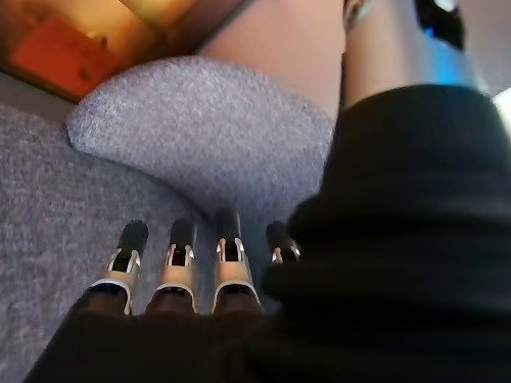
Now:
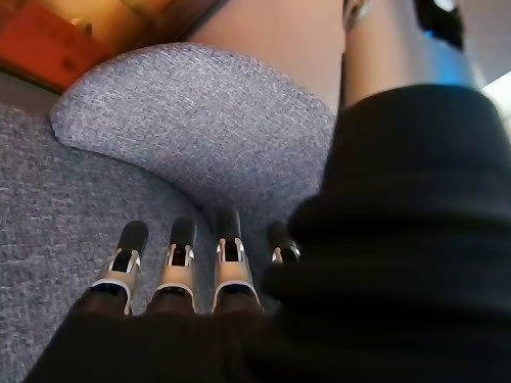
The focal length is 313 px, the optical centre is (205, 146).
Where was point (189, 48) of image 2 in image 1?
[198, 61]
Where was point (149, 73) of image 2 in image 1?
[159, 84]
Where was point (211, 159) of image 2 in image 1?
[217, 168]
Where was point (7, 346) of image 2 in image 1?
[20, 338]
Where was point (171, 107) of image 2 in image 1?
[179, 118]
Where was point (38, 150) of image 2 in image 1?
[54, 155]
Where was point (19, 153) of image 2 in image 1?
[37, 158]
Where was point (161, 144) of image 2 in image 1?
[170, 153]
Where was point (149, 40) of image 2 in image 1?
[161, 53]
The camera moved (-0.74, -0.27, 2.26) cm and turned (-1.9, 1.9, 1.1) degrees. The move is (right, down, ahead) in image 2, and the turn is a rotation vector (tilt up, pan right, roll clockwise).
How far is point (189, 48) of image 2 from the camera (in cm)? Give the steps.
In image 1: (198, 61)
Lens distortion: small
Corrected for the turn = (198, 61) rotated by (1.9, -1.9, -1.1) degrees = (186, 50)
Parallax in x = 186 - 189 = -3 px, too small to triangulate
Estimated depth ≈ 53.7 cm
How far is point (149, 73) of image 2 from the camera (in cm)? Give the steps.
In image 1: (159, 84)
Lens distortion: small
Corrected for the turn = (159, 84) rotated by (1.9, -1.9, -1.1) degrees = (147, 74)
Parallax in x = 147 - 149 = -2 px, too small to triangulate
Estimated depth ≈ 51.1 cm
